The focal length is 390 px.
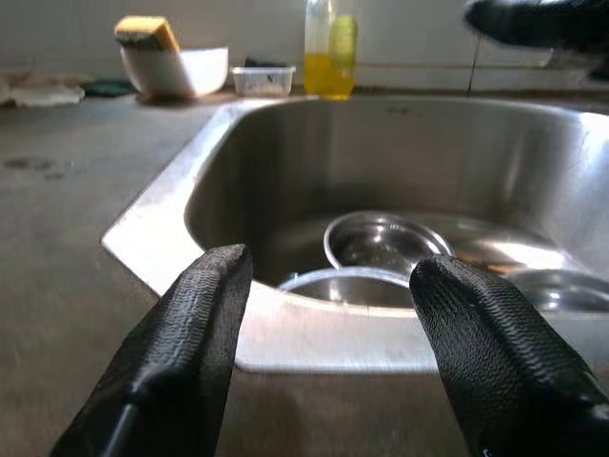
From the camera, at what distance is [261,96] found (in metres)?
0.50

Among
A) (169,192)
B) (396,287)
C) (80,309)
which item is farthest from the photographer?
(396,287)

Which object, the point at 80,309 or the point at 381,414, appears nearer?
the point at 381,414

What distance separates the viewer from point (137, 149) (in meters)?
0.29

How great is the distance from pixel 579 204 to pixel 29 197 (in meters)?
0.56

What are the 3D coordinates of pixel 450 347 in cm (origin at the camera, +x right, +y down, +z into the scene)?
(3.1, 2.6, 8.4)

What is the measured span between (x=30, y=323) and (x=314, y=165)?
0.44 m

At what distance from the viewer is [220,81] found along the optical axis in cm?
49.6

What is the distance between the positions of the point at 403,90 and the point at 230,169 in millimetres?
347

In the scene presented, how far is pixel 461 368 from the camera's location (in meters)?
0.08

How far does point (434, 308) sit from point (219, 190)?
0.722 ft

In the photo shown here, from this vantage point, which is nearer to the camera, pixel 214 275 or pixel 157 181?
pixel 214 275

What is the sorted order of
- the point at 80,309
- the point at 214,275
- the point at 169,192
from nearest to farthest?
the point at 214,275
the point at 80,309
the point at 169,192

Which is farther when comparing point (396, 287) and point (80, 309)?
point (396, 287)

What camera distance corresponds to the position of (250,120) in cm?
42.6

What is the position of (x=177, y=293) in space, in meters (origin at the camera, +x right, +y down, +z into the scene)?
(-0.025, 0.013, 0.074)

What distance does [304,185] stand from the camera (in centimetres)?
53.2

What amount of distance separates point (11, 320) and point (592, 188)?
1.810ft

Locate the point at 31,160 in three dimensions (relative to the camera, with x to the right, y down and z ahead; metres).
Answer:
(-0.197, -0.047, 0.271)

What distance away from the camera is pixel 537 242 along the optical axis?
0.53 m

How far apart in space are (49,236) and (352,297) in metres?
0.25

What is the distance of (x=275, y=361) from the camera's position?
0.11 m

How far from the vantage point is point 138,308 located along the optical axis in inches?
5.01
